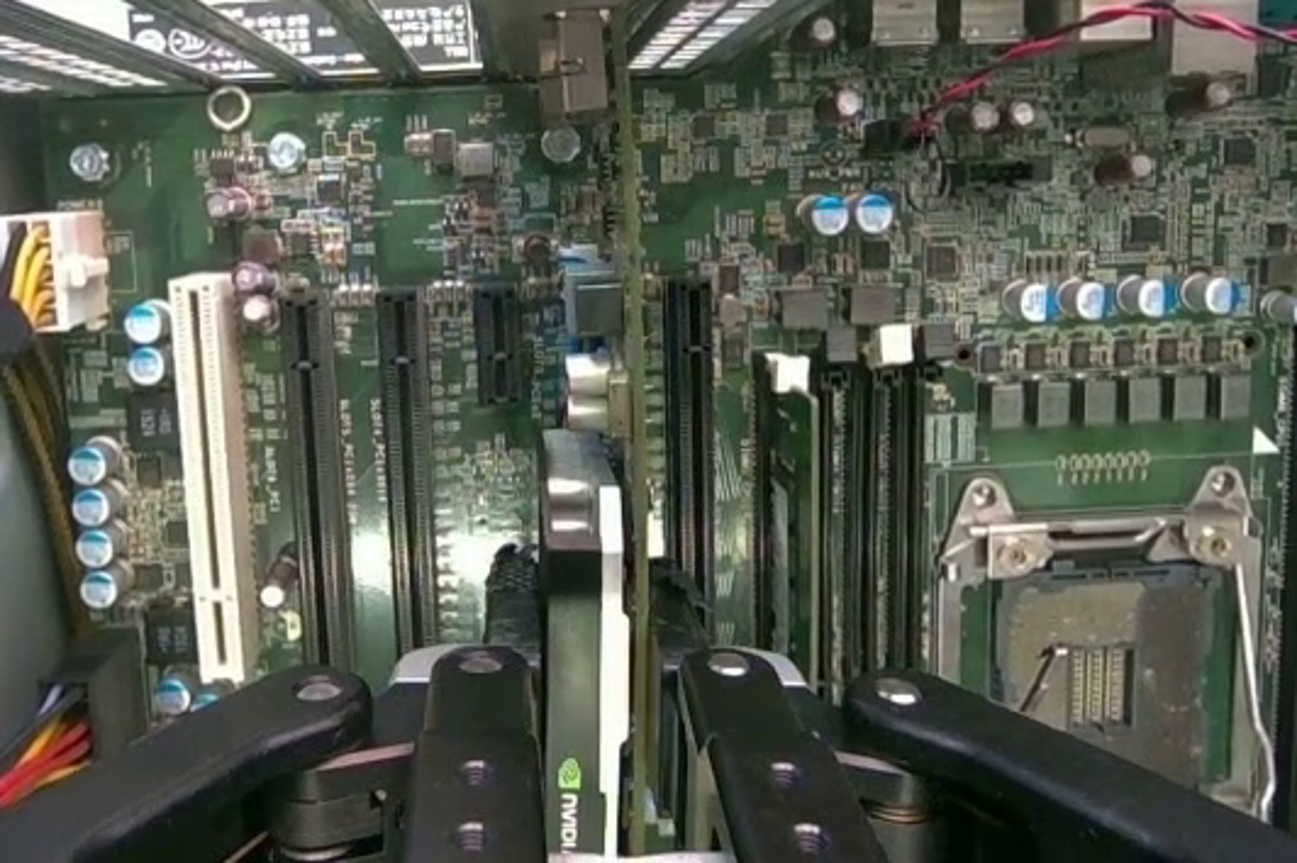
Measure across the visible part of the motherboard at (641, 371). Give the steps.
Physical size ≈ 26.6 cm
Endpoints: (112, 325), (1292, 428)
Size in the image = √((1292 - 112)² + (428 - 325)²) = 1184 px
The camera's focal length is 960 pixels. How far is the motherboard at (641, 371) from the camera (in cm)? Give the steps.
Depth = focal length · physical size / size in the image = 960 · 26.6 / 1184 = 21.6 cm
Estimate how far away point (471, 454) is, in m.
0.212
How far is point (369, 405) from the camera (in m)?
0.210
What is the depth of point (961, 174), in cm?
20.6
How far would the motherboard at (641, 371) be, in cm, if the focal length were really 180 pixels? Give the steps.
Depth = focal length · physical size / size in the image = 180 · 26.6 / 1184 = 4.0 cm
